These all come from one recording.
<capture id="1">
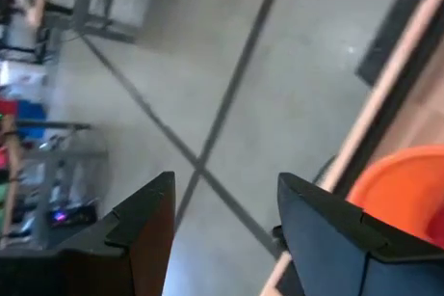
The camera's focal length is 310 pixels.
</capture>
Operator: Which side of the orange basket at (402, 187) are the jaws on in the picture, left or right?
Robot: left
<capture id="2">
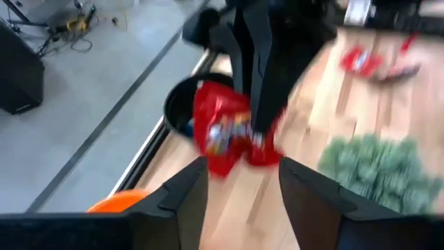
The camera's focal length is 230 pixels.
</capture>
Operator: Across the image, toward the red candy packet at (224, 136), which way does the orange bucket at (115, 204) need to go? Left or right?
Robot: right
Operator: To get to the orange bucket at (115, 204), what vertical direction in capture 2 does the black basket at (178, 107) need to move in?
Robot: down
